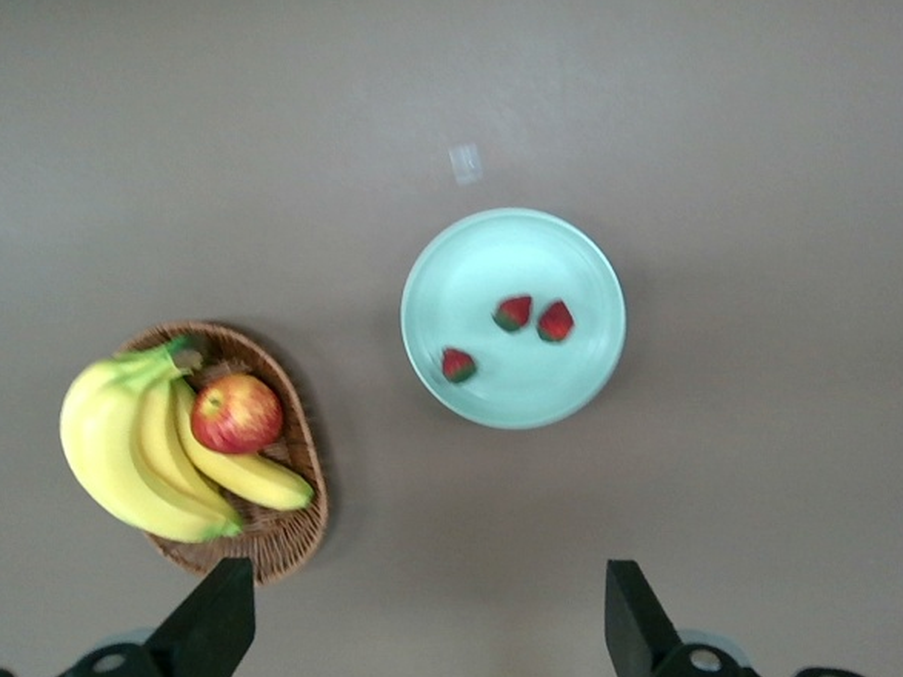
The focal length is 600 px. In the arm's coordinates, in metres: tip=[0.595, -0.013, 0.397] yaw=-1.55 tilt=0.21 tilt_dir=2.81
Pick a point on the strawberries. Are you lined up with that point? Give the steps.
Strawberries: at (513, 313)
Going straight down, the gripper lands at: (488, 293)
Error right in the picture ~ 0.023 m
Error up in the picture ~ -0.014 m
Picture right, in the arm's axes = (cos(yaw), sin(yaw)) = (cos(-1.55), sin(-1.55)) = (0.021, -1.000)
Picture up, in the arm's axes = (-sin(yaw), cos(yaw)) = (1.000, 0.021)
Move = error right * picture right + error up * picture up = 0.023 * (0.021, -1.000) + (-0.014) * (1.000, 0.021) = (-0.014, -0.023) m
Goal = tip + move = (0.595, -0.013) + (-0.014, -0.023) = (0.581, -0.036) m
Distance to move = sqrt((-0.014)**2 + (-0.023)**2) = 0.027 m
Lined up (within 0.02 m)? 0.027 >= 0.02, so no
